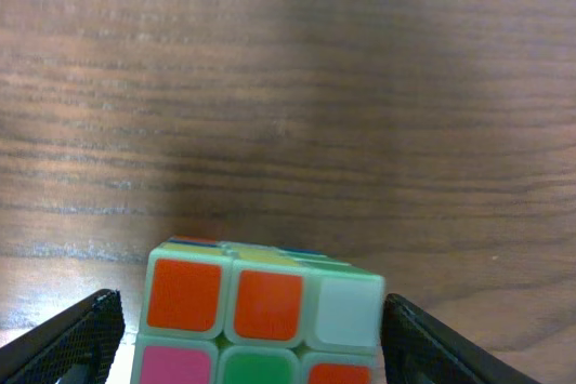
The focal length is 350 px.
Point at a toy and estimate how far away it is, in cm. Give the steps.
Location: (263, 313)
Edge pixels: (142, 311), (378, 337)
Apparent size = √((378 − 142)² + (337 − 311)²) = 237 px
Real size ≈ 5.4 cm
Distance = focal length × real size ÷ apparent size = 350 × 5.4 ÷ 237 = 8.0 cm
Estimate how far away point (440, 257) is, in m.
0.146
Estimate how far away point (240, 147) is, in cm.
13.8
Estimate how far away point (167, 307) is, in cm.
7.7
